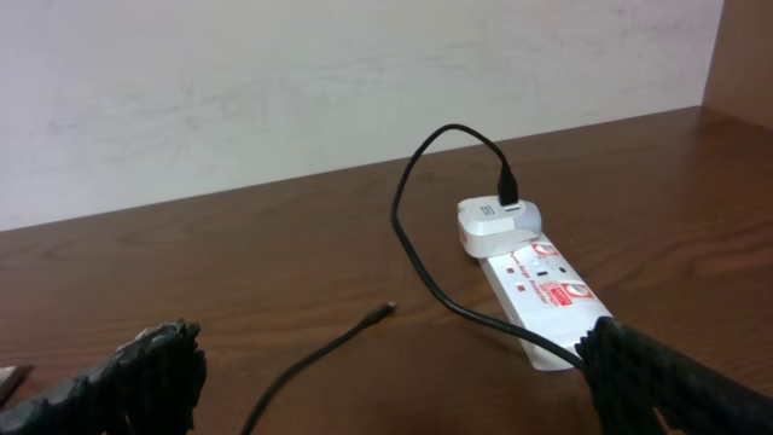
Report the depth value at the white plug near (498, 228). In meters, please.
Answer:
I'd say 0.330 meters.
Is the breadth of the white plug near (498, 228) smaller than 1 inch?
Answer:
No
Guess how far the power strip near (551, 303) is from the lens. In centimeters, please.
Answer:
I'd estimate 28.1 centimeters.
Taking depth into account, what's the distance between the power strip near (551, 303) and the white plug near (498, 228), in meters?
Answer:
Approximately 0.076 meters.
